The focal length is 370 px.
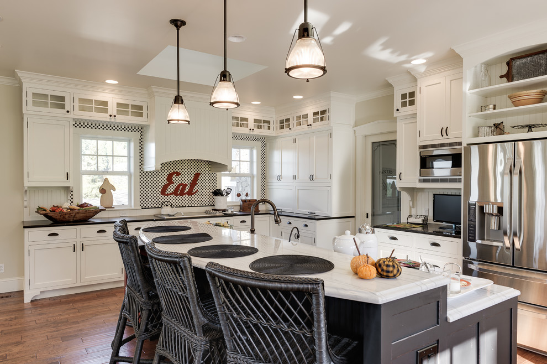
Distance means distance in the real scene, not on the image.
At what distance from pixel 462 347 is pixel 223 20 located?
2.73 meters

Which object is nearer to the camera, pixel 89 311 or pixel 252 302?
pixel 252 302

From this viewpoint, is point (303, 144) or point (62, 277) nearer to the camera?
point (62, 277)

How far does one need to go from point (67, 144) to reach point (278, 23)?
3257 mm

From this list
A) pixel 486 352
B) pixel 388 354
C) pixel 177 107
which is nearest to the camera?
pixel 388 354

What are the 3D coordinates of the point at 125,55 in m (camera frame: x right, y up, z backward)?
(-1.52, 1.30, -3.80)

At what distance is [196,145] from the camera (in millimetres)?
5516

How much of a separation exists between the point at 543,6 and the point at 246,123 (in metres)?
4.24

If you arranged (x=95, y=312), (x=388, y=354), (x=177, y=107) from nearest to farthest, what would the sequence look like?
1. (x=388, y=354)
2. (x=177, y=107)
3. (x=95, y=312)

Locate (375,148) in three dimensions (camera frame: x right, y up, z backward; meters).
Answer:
(1.44, 0.47, -5.24)

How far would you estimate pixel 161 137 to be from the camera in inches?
202

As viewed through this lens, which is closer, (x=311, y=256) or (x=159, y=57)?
(x=311, y=256)

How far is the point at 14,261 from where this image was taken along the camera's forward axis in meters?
4.73

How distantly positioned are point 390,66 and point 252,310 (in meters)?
3.48

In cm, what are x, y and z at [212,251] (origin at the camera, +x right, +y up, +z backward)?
(-35, -40, -214)

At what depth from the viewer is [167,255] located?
1.64m

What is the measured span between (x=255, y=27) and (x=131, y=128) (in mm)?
3062

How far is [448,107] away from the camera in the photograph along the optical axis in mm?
3896

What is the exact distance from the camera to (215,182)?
6.25 metres

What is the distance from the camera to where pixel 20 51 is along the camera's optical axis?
369 cm

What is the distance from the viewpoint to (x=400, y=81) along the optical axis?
176 inches

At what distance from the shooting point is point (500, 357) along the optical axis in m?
1.90

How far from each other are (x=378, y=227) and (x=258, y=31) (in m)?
2.53
